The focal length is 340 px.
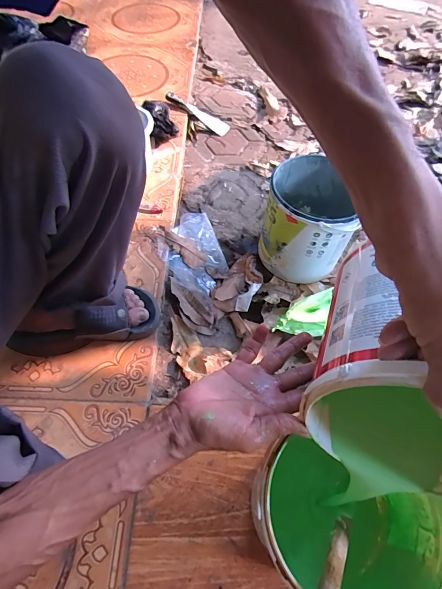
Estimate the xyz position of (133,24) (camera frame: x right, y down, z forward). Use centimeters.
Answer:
(-33.9, -104.7, 130.8)

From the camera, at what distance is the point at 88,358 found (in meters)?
0.598

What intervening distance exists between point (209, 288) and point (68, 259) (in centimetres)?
35.0

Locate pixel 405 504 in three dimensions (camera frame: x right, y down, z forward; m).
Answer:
(0.222, 0.253, 0.407)

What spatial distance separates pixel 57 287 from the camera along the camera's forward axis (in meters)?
0.451

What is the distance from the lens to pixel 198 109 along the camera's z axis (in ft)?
3.275

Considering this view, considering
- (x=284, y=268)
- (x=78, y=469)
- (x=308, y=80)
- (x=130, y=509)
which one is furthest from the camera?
(x=284, y=268)

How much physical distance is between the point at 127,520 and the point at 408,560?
0.356 meters

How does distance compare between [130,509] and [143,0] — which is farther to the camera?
[143,0]

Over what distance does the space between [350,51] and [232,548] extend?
0.558 m

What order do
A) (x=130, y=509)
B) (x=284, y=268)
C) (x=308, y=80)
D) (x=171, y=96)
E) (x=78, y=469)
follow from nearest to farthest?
(x=308, y=80) → (x=78, y=469) → (x=130, y=509) → (x=284, y=268) → (x=171, y=96)

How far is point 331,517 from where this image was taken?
0.465 metres

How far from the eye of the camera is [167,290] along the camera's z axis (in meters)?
0.687

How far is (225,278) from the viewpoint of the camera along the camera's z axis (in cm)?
71.2

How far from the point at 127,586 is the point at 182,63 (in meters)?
1.352

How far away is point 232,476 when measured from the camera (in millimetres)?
508

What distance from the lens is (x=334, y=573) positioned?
12.16 inches

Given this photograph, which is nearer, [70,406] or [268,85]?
[70,406]

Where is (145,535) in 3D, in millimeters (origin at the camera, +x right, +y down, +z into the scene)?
(-105, 336, 470)

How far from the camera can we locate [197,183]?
0.873m

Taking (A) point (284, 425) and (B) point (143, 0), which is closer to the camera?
(A) point (284, 425)

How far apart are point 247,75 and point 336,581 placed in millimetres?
1308

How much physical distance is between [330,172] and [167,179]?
1.283 feet
